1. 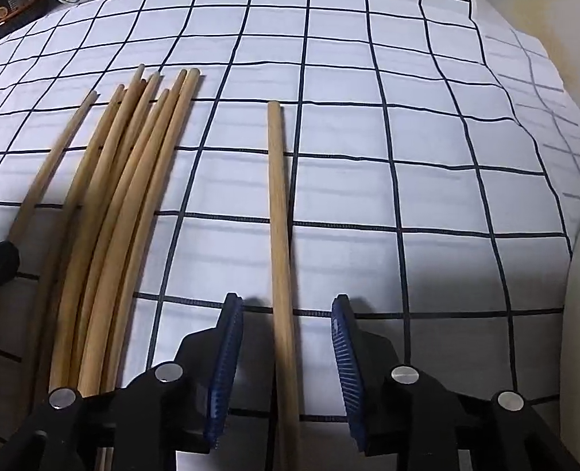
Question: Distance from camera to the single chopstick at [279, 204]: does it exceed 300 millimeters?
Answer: No.

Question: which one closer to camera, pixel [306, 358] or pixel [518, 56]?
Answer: pixel [306, 358]

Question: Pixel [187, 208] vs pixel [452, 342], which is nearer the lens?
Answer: pixel [452, 342]

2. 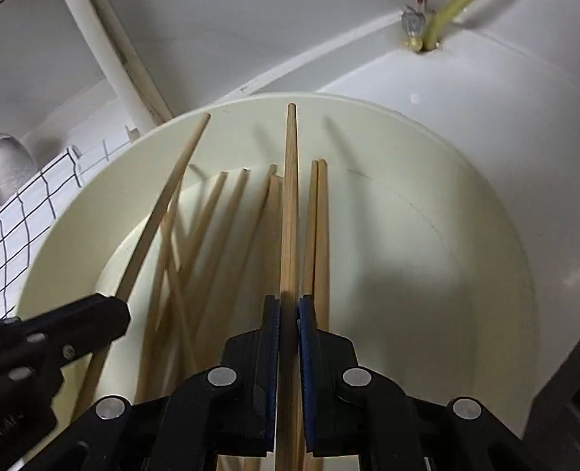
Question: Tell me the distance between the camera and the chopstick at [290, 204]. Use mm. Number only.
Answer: 155

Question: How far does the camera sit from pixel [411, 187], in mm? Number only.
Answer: 210

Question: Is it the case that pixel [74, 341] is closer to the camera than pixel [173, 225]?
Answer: Yes.

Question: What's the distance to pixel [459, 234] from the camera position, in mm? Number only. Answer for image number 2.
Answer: 181

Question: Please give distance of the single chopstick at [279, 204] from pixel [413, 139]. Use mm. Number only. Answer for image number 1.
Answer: 81

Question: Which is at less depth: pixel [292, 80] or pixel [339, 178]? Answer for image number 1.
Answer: pixel [339, 178]

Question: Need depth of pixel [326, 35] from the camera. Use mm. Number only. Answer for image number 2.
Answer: 318

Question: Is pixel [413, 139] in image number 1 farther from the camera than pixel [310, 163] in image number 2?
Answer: No.

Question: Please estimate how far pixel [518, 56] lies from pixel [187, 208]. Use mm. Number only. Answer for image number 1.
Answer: 280

